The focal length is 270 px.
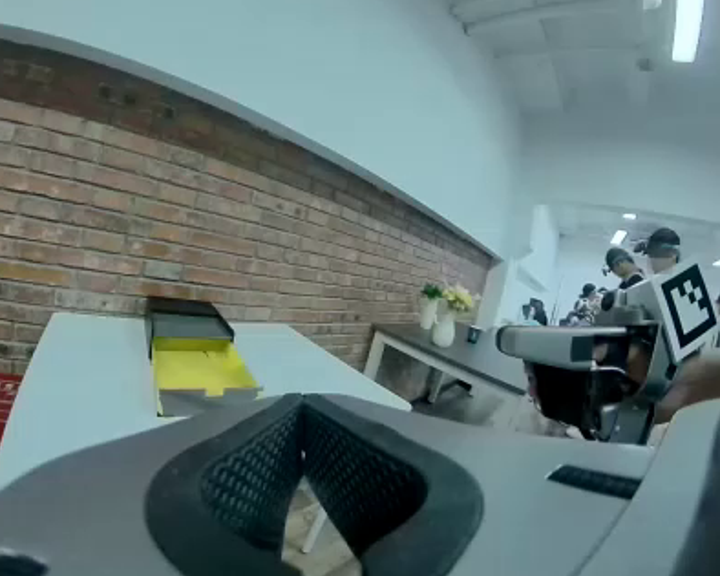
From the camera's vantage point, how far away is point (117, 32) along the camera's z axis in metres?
0.312

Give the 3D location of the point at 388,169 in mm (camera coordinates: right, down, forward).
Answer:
(133, -499, 1124)

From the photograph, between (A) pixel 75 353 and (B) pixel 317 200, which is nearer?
(A) pixel 75 353

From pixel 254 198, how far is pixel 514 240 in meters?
2.929

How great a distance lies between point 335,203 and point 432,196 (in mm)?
601

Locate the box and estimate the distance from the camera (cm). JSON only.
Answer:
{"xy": [194, 366], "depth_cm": 53.3}

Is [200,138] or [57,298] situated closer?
[57,298]

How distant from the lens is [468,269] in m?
2.487

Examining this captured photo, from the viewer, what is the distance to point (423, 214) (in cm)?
167.5

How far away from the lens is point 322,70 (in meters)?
0.765

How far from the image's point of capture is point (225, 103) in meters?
0.599

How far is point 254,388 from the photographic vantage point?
0.465 m

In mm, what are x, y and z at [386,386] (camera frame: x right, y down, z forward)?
(189, 659, 1847)

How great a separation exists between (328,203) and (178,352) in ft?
2.611

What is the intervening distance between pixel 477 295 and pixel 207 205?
2.732m

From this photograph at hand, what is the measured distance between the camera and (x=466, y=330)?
2063mm

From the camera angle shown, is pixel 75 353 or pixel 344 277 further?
pixel 344 277

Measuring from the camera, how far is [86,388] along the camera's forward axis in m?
0.321
